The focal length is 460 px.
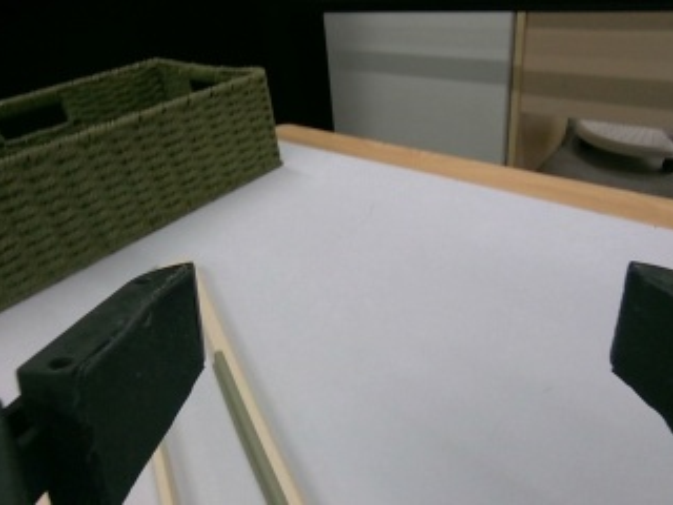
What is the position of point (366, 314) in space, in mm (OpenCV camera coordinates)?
(24, 47, 348)

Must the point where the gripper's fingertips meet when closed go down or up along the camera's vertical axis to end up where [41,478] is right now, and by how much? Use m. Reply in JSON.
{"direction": "down", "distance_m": 0.023}

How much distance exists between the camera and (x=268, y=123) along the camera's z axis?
1.871 feet

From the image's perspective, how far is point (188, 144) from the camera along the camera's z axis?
1.649 feet

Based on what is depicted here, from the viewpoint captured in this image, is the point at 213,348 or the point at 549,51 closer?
the point at 213,348

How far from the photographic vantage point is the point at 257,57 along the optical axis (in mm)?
1371

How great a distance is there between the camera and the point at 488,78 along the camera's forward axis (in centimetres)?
144.0

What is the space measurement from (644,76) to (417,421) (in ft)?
4.438

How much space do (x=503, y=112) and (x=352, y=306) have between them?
4.351ft

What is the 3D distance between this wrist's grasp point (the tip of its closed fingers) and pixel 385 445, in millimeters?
179

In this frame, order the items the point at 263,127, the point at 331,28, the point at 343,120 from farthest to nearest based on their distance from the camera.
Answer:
the point at 343,120 → the point at 331,28 → the point at 263,127

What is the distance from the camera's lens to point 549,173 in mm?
1721

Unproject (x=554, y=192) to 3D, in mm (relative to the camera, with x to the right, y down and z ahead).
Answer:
(242, -66, 491)

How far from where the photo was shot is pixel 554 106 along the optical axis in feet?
4.566

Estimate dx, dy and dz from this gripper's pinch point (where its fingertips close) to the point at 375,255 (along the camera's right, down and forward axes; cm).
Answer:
(2.0, -0.4, 29.8)

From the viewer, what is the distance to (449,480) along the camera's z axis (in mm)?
234

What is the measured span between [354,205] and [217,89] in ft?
0.645

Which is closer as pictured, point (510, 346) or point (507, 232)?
point (510, 346)

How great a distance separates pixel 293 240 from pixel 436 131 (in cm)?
136.0

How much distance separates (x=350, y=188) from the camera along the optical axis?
0.525 meters

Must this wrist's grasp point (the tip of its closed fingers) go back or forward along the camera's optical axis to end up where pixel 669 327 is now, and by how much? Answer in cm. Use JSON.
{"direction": "back", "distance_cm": 3.6}

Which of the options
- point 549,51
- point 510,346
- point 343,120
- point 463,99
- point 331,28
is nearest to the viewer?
point 510,346

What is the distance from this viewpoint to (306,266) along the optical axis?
41.3 cm

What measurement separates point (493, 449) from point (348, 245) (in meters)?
0.231

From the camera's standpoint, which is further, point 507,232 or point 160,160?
point 160,160

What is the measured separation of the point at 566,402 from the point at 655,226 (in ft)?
0.841

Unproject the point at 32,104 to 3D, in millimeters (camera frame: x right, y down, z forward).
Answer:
(-387, -189, 605)
